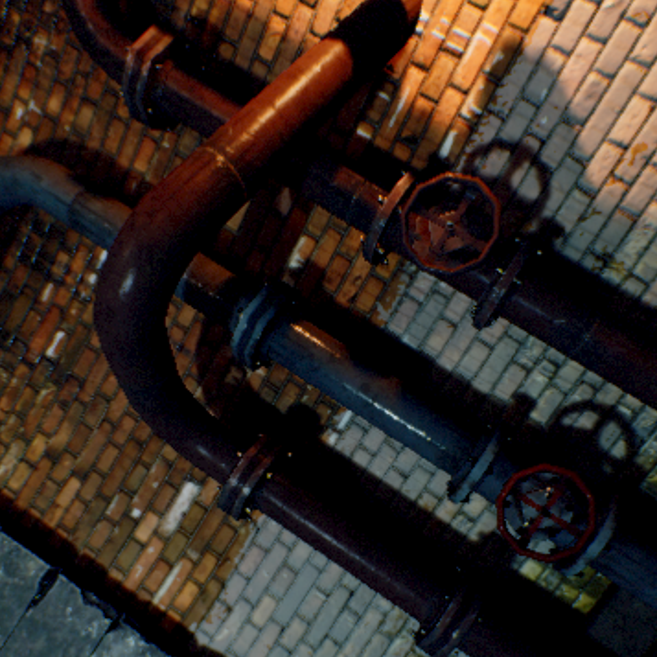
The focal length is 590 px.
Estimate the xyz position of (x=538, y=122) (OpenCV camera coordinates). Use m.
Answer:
(0.82, -0.78, 2.42)

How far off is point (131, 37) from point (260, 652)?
9.20 feet

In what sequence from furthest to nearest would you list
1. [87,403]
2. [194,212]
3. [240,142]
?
[87,403] → [240,142] → [194,212]

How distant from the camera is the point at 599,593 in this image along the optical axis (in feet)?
7.98

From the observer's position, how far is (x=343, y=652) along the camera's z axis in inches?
104

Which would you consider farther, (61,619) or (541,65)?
(61,619)

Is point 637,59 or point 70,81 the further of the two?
point 70,81

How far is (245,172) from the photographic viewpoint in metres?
1.96

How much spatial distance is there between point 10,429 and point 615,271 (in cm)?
303

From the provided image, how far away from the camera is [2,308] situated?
319 cm

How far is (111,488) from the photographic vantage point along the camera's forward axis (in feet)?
9.76

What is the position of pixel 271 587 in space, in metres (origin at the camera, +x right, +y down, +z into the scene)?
(-0.28, 1.28, 2.75)

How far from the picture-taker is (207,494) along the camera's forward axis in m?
2.87

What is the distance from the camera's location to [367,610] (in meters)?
2.65

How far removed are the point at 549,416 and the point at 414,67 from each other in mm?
1546

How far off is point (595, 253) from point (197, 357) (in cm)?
185

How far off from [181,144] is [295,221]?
67cm

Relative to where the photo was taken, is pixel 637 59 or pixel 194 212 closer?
pixel 194 212

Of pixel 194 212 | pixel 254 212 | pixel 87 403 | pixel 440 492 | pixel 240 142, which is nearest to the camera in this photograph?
pixel 194 212

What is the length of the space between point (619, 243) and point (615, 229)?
0.06 metres

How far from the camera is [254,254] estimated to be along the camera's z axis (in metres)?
2.86

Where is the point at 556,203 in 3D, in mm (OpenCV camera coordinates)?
(915, -483, 2432)

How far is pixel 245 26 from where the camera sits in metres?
2.78
